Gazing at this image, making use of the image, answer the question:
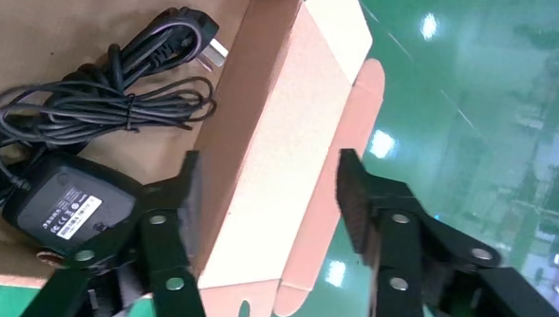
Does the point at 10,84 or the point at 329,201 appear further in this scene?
the point at 329,201

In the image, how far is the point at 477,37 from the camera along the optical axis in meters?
0.681

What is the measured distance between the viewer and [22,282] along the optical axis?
0.203m

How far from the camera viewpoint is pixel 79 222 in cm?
23.2

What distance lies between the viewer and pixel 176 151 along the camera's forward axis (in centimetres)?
30.9

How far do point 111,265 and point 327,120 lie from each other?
32.0 centimetres

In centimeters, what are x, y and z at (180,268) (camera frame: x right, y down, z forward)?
(-2.4, 2.6, 9.7)

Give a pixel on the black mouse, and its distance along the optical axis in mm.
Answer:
[70,202], 226 mm

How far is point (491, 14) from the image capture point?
2.292 ft

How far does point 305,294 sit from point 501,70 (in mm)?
585

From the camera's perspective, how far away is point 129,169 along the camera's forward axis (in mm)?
285

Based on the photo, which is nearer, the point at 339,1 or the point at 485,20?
the point at 339,1

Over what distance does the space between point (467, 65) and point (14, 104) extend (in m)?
0.647

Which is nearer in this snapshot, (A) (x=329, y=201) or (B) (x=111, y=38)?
(B) (x=111, y=38)

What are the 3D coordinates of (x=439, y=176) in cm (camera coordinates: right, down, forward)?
(25.7, 2.8, 68.8)

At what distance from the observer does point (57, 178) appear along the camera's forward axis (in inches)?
8.65

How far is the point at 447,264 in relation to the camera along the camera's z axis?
109mm

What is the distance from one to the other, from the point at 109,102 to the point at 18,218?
82 mm

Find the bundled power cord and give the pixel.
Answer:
[99,108]
